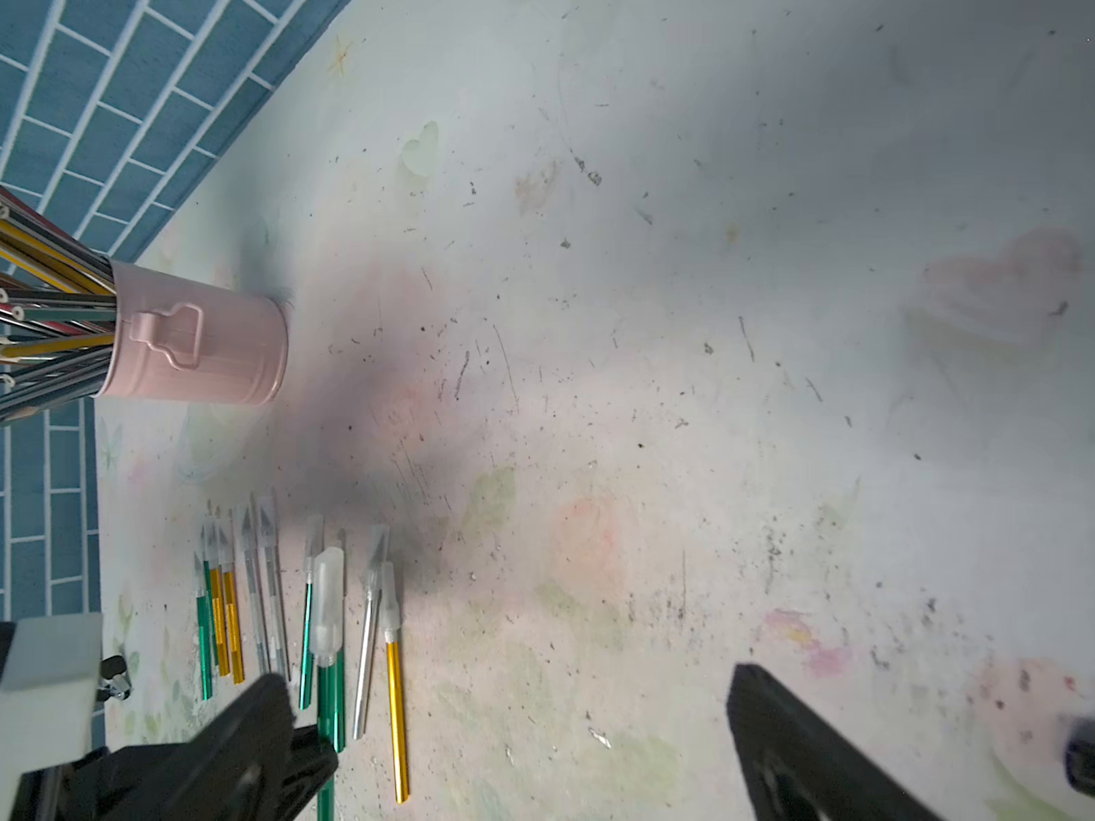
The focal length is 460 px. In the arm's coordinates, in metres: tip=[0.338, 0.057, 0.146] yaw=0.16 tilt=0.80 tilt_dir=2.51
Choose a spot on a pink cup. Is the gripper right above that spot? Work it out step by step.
Pink cup: pixel (197, 341)
Going straight down, the gripper lands at: (682, 570)
Error right in the image ~ -0.315 m
Error up in the image ~ 0.124 m
Image right, in the arm's axes = (cos(yaw), sin(yaw)) = (cos(0.16), sin(0.16)) = (0.987, 0.159)
Image up, in the arm's axes = (-sin(yaw), cos(yaw)) = (-0.159, 0.987)
Move = error right * image right + error up * image up = -0.315 * (0.987, 0.159) + 0.124 * (-0.159, 0.987) = (-0.331, 0.072) m
Target = tip + move = (0.338, 0.057) + (-0.331, 0.072) = (0.007, 0.129) m
Distance to move = sqrt((-0.331)**2 + 0.072**2) = 0.339 m
Lined up (within 0.02 m)? 0.339 >= 0.02, so no
